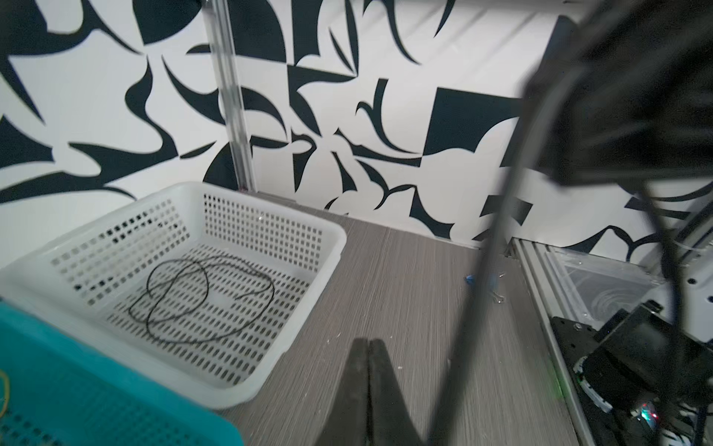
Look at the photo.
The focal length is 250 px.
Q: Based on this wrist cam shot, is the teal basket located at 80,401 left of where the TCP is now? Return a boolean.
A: True
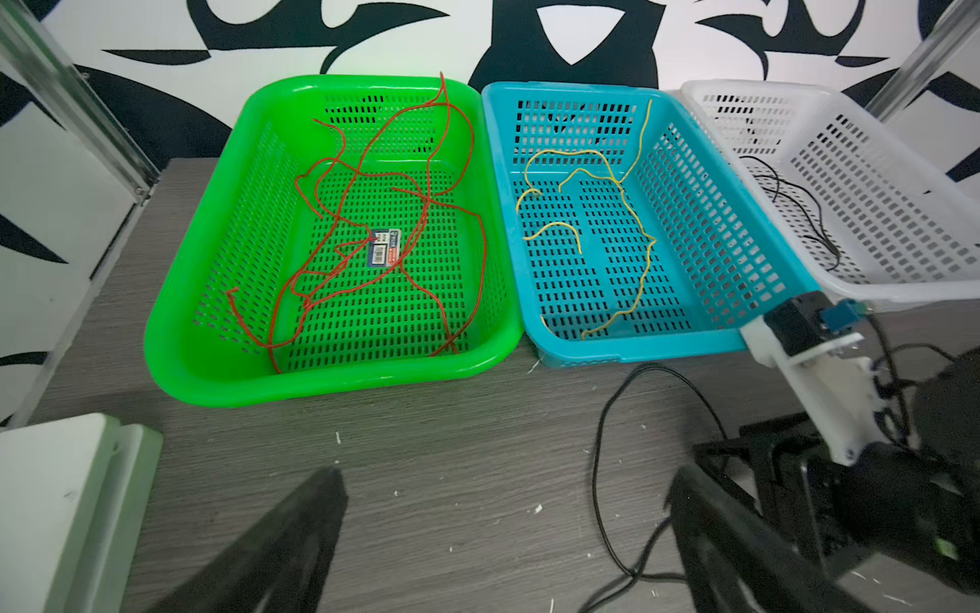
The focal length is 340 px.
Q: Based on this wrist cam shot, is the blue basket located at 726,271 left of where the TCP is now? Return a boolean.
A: False
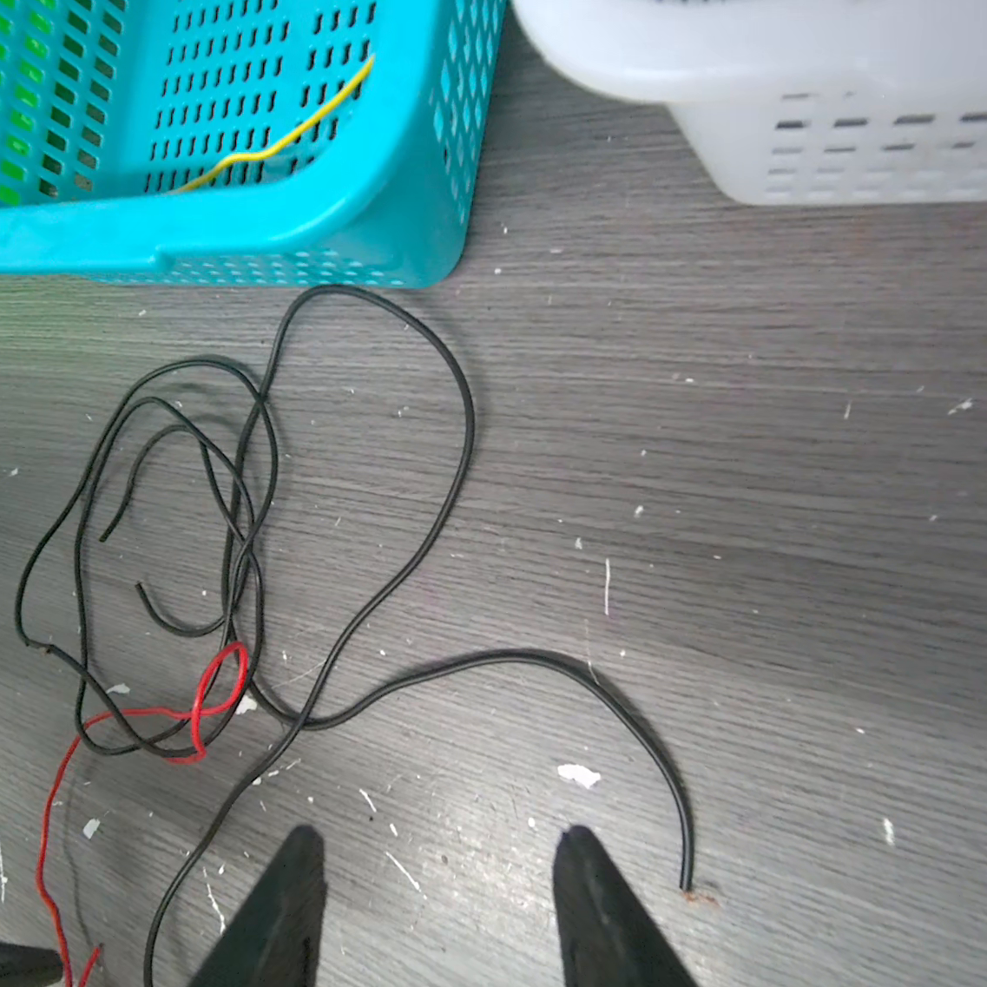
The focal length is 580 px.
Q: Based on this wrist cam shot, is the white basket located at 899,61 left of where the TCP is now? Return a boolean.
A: False
